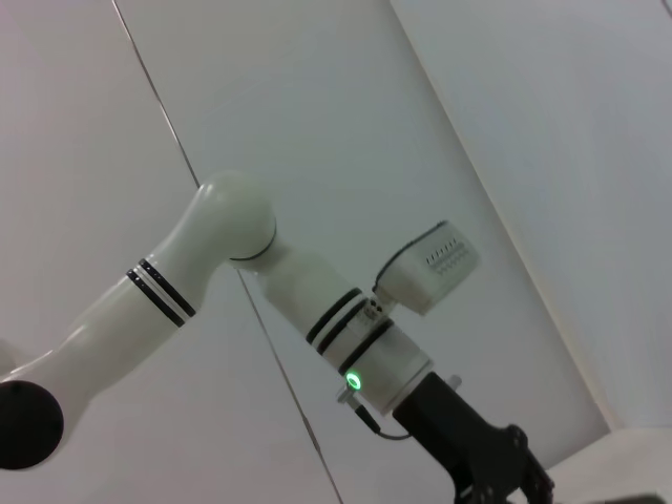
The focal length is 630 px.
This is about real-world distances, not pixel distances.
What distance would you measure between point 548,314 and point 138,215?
1.956 feet

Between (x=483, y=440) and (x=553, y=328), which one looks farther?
(x=553, y=328)

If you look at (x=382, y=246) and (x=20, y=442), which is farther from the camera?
(x=382, y=246)

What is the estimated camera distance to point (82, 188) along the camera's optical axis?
2.868 ft

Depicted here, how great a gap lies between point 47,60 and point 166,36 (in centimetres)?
16.6

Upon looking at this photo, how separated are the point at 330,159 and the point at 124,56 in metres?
0.327

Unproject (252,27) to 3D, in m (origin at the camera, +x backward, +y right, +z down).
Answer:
(-0.952, -0.135, -0.336)

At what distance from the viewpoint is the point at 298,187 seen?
3.013 feet

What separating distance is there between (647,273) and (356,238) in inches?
14.88

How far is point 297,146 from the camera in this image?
931mm

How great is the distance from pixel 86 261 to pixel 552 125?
2.045 ft

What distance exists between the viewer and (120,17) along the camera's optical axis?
3.029 ft

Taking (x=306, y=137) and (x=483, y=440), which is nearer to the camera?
(x=483, y=440)

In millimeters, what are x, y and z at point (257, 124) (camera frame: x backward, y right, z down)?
(-928, -124, -188)

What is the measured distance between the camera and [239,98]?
931mm

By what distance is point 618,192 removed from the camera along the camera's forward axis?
717 millimetres

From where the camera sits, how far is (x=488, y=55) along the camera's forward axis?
2.733ft

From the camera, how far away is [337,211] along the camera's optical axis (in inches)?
36.16

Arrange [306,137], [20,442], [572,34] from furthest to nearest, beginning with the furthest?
1. [306,137]
2. [572,34]
3. [20,442]

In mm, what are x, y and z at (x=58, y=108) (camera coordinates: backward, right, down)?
(-891, -395, -201)

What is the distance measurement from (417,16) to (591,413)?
62.3cm

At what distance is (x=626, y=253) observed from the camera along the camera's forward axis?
74.3 cm

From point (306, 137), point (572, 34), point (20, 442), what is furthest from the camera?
point (306, 137)
